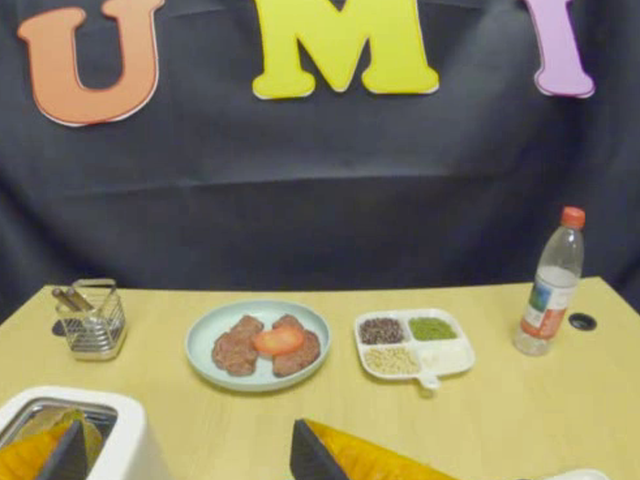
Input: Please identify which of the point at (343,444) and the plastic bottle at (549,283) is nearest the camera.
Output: the point at (343,444)
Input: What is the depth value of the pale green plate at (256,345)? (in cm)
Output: 55.2 centimeters
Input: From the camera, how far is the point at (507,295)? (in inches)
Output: 27.8 inches
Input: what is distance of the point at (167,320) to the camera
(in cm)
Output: 65.3 centimeters
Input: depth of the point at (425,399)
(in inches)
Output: 18.7 inches
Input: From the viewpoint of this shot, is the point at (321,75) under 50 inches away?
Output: yes
